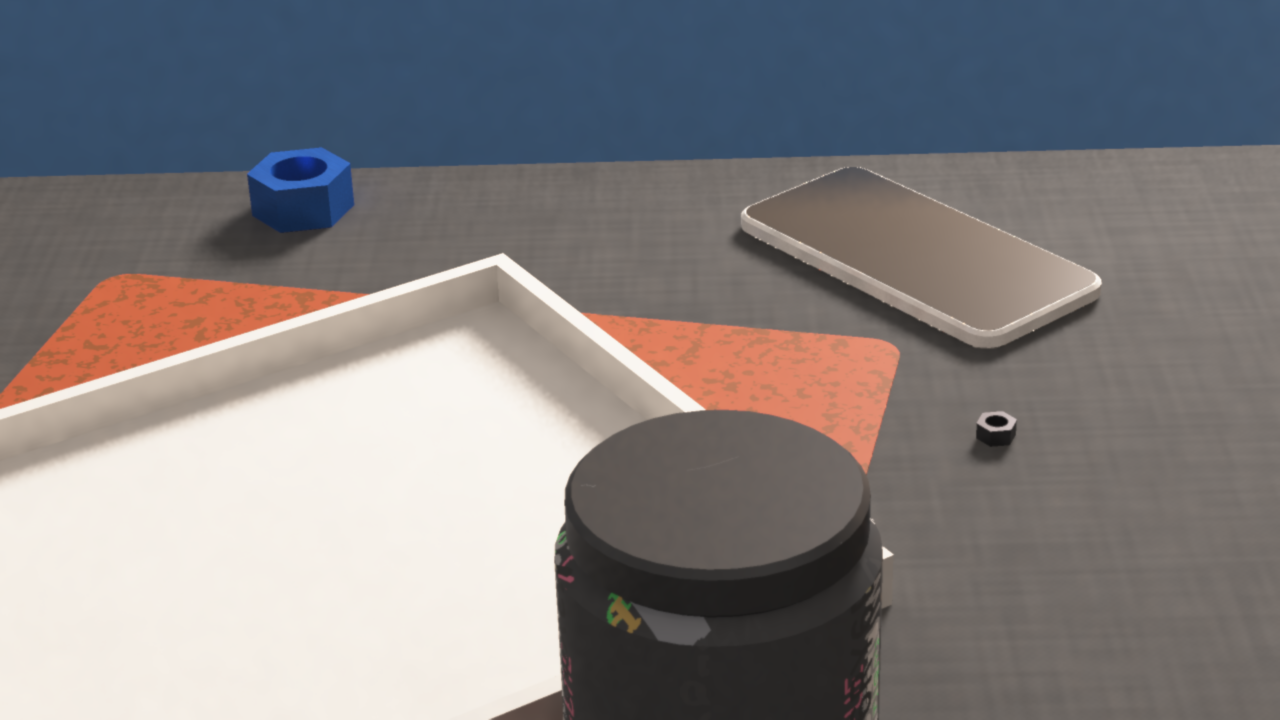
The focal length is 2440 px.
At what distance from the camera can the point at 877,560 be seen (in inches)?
25.53

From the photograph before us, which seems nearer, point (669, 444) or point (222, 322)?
point (669, 444)

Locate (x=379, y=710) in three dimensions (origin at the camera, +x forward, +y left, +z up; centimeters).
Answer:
(75.1, 8.0, -10.8)

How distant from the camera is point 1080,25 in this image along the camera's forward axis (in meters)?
1.363

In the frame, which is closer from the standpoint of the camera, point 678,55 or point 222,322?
point 222,322

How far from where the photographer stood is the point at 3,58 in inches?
54.21

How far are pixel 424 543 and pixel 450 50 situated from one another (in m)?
0.594

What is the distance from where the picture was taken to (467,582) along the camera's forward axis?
80.9cm

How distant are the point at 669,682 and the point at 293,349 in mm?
347

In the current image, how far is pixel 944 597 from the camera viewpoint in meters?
0.799

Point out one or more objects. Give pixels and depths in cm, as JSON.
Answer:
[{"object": "phone", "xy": [922, 256], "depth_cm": 98.8}]

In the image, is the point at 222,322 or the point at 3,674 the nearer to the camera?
the point at 3,674

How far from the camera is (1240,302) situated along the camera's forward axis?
3.161 ft

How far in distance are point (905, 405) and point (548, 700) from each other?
0.231 m

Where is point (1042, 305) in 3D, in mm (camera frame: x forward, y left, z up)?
(949, -157, 21)

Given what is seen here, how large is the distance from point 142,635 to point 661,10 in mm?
661

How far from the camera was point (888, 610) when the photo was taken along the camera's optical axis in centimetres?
79.3

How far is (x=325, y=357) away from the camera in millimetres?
942
